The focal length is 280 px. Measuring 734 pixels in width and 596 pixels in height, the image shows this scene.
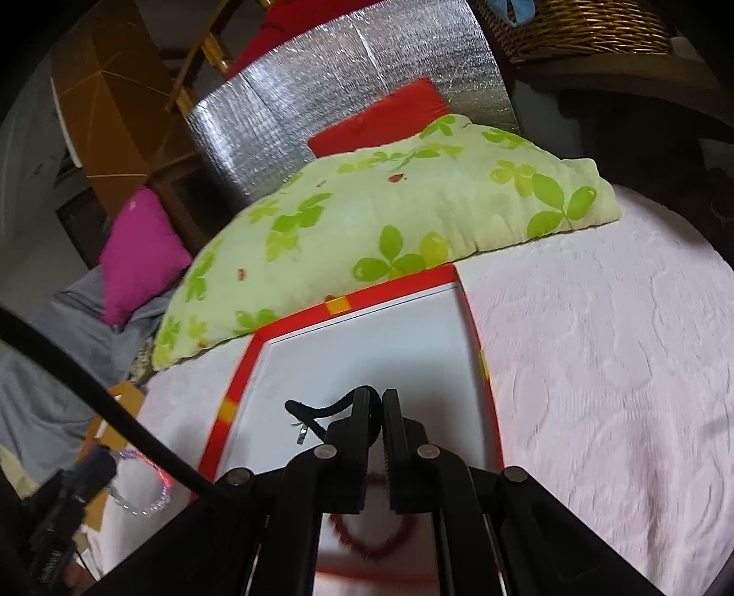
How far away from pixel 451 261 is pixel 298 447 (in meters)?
0.268

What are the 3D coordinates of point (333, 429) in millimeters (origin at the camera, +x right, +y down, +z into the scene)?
(-14, 40, 99)

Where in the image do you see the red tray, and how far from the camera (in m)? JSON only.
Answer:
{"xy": [284, 323], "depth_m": 0.352}

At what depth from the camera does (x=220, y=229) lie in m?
0.905

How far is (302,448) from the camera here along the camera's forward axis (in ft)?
0.736

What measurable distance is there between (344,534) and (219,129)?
44.10 inches

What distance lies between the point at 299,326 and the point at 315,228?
12.9 cm

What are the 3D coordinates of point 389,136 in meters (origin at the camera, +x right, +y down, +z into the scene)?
(0.047, -0.513, 0.652)

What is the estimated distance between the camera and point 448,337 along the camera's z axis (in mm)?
247

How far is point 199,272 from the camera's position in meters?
0.450

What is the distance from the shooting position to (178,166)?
0.711 meters

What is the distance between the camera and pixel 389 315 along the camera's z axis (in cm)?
30.2

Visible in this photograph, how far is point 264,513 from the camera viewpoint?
66 mm

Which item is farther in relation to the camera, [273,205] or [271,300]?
[273,205]

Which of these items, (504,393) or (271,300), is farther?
(271,300)

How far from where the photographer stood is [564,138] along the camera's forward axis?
59.2 centimetres

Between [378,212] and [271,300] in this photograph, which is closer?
[378,212]

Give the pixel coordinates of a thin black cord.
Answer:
[312,413]

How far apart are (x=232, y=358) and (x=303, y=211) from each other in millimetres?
250
